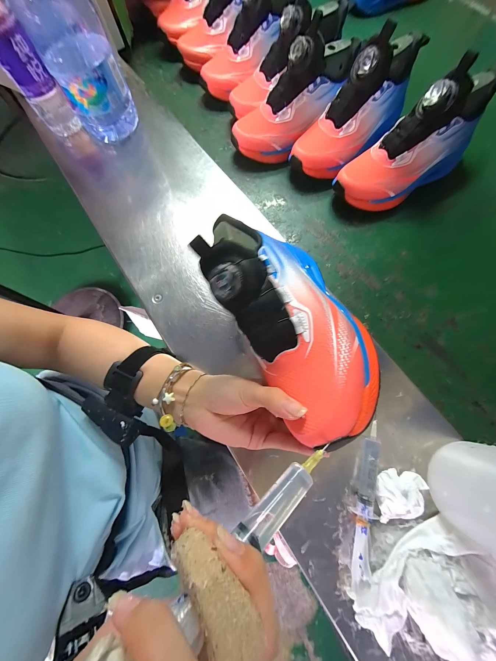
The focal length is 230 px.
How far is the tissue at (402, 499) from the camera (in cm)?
25.2
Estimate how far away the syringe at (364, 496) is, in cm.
25.4
